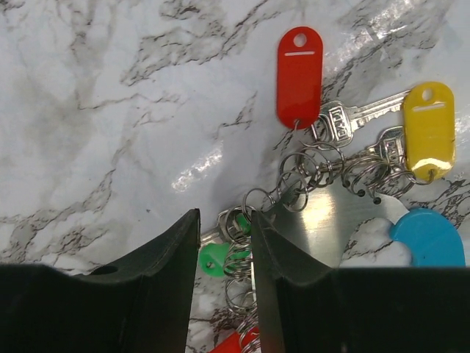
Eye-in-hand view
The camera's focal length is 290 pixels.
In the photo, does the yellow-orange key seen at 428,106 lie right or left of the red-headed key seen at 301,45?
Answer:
Right.
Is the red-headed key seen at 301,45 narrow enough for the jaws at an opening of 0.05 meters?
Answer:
Yep.
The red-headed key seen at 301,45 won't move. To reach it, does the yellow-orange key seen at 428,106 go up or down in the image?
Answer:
Up.
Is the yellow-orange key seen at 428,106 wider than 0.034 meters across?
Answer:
Nope.
